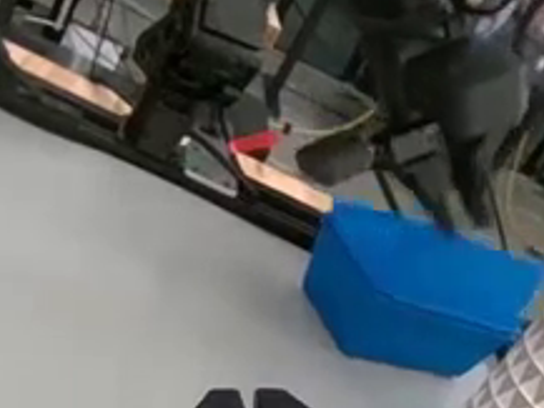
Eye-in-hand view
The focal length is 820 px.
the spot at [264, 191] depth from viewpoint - 75 centimeters
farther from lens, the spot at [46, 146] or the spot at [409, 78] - the spot at [46, 146]
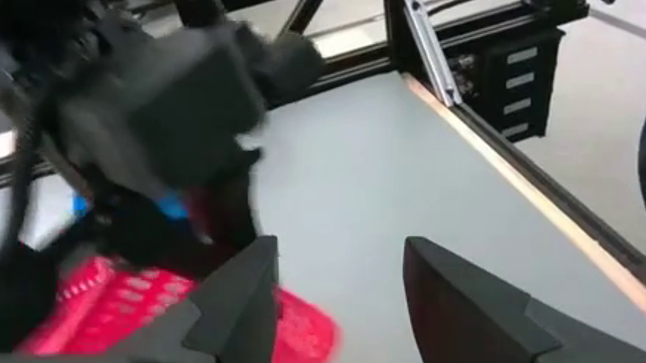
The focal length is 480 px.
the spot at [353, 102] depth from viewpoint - 66 centimeters
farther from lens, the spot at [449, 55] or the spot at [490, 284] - the spot at [449, 55]
